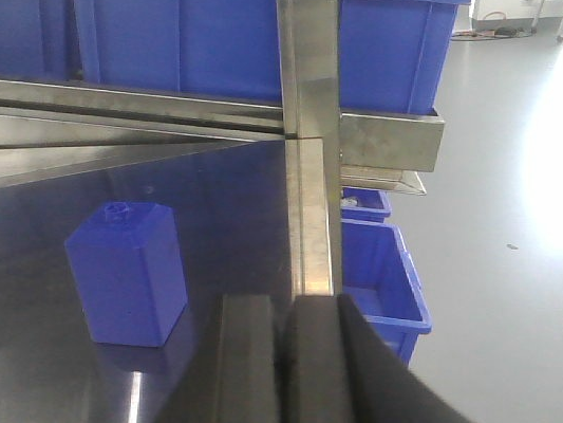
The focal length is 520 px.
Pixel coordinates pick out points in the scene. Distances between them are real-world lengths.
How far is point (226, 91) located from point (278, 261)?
0.34 metres

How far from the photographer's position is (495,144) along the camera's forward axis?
2.22 m

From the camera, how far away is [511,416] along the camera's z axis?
43.36 inches

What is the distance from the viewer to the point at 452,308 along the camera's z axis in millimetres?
1339

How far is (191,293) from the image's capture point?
344 millimetres

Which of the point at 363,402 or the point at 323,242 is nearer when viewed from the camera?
the point at 363,402

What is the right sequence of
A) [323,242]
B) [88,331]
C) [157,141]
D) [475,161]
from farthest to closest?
[475,161], [157,141], [323,242], [88,331]

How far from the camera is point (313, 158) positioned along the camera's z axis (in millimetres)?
540

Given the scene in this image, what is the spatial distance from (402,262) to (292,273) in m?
0.87

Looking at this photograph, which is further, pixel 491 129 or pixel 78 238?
pixel 491 129

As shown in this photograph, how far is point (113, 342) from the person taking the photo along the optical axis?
307 millimetres

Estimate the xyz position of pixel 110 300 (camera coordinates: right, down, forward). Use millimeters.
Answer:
(-95, 50, 294)

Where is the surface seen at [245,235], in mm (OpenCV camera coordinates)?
(-28, 19, 411)

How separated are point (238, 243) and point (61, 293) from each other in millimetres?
127

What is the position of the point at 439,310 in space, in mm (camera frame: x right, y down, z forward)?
(404, 251, 1339)

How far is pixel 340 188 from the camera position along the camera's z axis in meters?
0.53

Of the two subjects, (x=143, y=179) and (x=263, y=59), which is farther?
(x=263, y=59)

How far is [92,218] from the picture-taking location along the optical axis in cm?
29.1

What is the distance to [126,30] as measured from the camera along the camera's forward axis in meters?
0.62

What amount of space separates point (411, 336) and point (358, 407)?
102.3 cm

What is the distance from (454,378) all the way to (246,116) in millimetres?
866

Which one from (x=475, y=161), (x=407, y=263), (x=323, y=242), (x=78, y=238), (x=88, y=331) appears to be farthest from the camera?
(x=475, y=161)

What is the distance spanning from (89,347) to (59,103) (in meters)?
0.42
